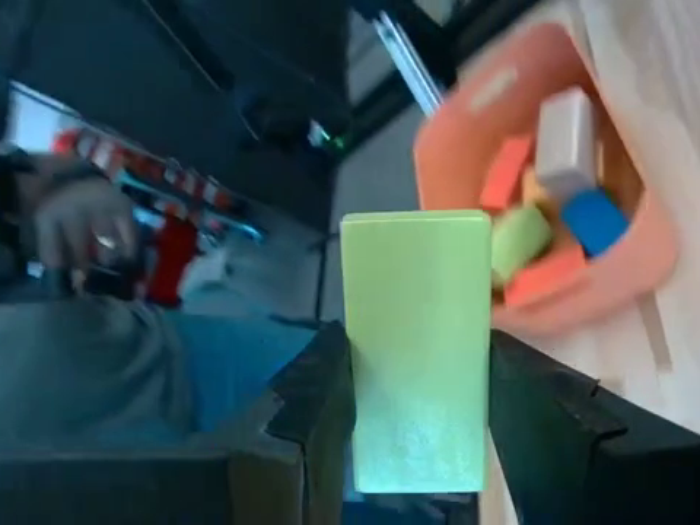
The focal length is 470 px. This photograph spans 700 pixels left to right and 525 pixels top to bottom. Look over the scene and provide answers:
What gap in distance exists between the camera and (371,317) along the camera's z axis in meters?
0.095

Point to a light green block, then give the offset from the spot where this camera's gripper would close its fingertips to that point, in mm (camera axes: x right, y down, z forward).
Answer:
[417,336], offset (-2, -4, -14)

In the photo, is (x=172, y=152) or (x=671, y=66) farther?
(x=172, y=152)

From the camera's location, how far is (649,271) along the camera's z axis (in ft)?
0.841

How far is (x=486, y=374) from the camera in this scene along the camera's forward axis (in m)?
0.093

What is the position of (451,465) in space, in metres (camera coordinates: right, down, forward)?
(0.022, 0.044, 0.100)

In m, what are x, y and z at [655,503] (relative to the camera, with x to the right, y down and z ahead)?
(0.031, 0.025, 0.046)

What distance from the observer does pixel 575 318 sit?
28.6 centimetres

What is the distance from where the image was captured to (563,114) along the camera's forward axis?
0.990 ft

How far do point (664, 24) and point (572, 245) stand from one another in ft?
0.601

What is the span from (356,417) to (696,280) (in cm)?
25.4

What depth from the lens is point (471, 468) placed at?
100mm

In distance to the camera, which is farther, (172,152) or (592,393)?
(172,152)

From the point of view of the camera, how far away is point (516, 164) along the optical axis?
36.2cm

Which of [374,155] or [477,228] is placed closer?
[477,228]

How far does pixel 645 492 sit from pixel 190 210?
3.234 metres

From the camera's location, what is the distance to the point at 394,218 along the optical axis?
0.092 m
